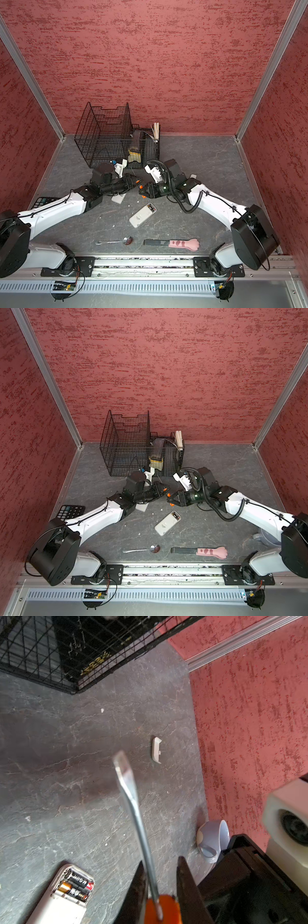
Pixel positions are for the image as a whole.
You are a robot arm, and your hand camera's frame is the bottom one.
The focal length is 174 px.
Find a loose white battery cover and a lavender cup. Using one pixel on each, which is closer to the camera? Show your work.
Loose white battery cover: pixel (156, 750), depth ~ 41.0 cm
Lavender cup: pixel (211, 840), depth ~ 48.7 cm
Depths: 41.0 < 48.7
Closer to the camera: loose white battery cover
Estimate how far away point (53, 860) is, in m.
0.201
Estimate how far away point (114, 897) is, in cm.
26.3
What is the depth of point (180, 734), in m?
0.546
